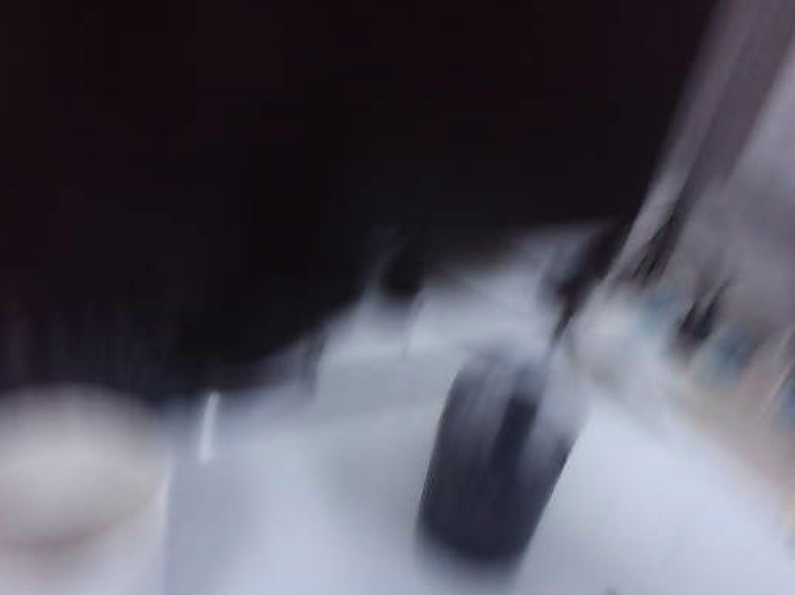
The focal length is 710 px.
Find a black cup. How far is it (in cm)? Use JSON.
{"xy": [498, 469], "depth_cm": 36.1}
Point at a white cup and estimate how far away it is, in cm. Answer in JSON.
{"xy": [45, 516], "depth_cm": 31.6}
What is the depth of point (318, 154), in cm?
43.5
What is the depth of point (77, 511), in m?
0.321
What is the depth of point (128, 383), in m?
0.443
